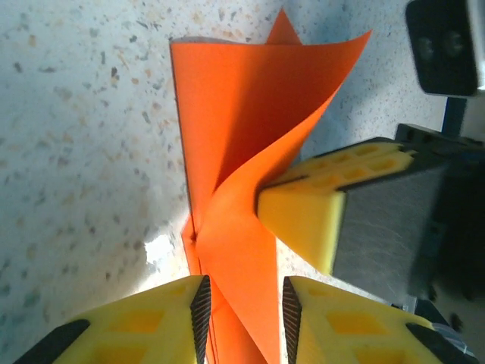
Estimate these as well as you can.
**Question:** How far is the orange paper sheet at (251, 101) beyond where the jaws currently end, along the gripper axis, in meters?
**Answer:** 0.048 m

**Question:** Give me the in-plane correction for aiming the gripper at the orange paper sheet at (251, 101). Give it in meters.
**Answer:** 0.002 m to the right, 0.048 m up

